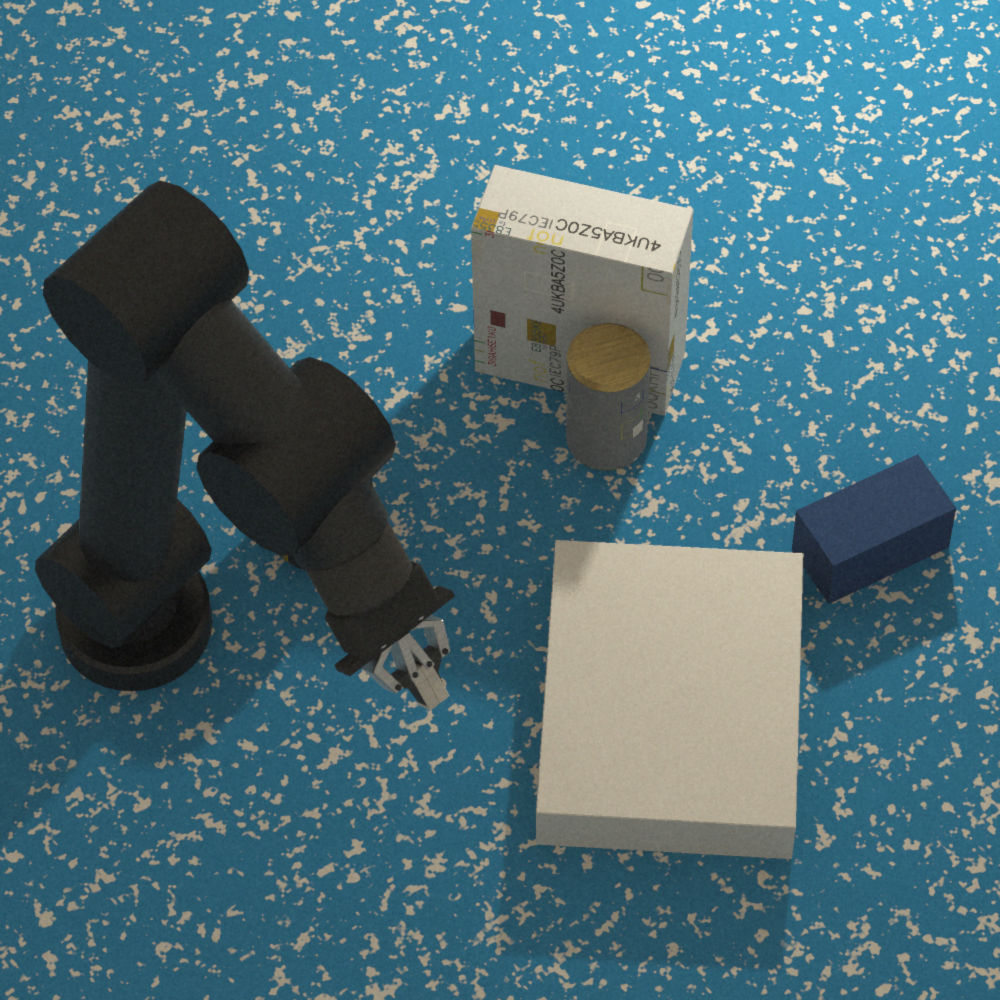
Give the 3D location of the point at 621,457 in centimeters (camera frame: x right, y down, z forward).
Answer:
(9.8, -3.4, 285.8)

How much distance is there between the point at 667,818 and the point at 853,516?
0.303 meters

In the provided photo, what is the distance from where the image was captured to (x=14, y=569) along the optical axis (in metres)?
2.831

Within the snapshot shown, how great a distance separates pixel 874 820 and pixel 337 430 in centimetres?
59.7

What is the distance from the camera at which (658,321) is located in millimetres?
2794

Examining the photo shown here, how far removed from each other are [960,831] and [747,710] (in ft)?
0.614

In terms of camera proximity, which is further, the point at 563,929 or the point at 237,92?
the point at 237,92

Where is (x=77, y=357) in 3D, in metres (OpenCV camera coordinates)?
(-0.352, -0.119, 2.941)

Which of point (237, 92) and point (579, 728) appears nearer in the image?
point (579, 728)

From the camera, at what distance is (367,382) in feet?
9.596

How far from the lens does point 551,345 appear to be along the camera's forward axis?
2.865 meters

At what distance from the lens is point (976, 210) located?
301.4 centimetres

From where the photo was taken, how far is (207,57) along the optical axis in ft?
10.211

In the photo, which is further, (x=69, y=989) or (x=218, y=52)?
(x=218, y=52)

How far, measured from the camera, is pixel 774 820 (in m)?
2.644

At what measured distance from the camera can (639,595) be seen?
275.1cm

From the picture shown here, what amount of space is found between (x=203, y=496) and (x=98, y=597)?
0.233 meters
